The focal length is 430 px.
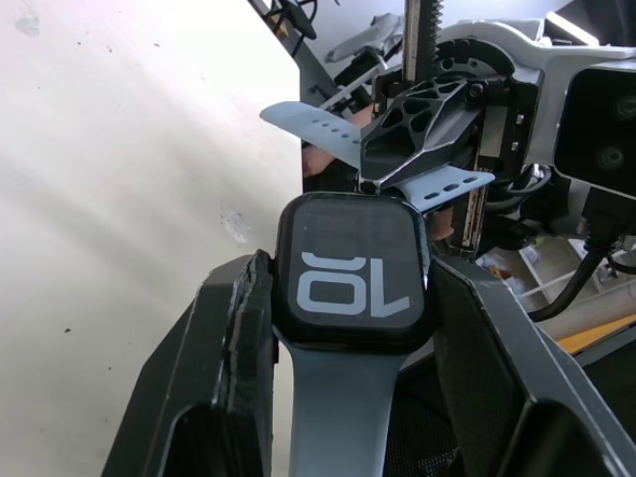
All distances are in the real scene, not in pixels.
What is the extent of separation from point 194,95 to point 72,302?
0.618 ft

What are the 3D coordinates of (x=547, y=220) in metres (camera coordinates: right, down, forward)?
(0.159, -0.013, 0.293)

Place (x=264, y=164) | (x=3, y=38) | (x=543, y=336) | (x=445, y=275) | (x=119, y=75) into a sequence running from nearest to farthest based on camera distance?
(x=543, y=336) → (x=445, y=275) → (x=3, y=38) → (x=119, y=75) → (x=264, y=164)

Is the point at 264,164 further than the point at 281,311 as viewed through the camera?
Yes

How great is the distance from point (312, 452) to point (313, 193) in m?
0.060

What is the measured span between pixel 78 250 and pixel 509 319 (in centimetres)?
13.9

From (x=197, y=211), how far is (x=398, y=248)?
0.476ft

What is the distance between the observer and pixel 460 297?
0.254 ft

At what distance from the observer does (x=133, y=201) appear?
179 mm

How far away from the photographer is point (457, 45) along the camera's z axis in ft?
0.579

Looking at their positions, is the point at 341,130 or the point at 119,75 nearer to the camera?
the point at 341,130

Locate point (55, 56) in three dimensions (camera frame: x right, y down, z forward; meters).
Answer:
(-0.119, -0.083, 0.183)

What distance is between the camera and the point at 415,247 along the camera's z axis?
0.312ft

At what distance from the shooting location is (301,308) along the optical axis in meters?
0.084

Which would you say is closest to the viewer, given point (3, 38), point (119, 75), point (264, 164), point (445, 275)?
point (445, 275)

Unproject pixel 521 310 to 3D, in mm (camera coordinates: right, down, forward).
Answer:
(33, 12, 69)

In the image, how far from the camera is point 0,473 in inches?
3.78

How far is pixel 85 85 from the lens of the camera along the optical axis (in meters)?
0.191

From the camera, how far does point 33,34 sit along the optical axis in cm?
17.9

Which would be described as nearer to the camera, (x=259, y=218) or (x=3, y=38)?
(x=3, y=38)

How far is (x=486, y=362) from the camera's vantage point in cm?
6.5

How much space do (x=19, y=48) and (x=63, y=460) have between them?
6.34 inches

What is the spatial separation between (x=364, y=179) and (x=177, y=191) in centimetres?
12.6
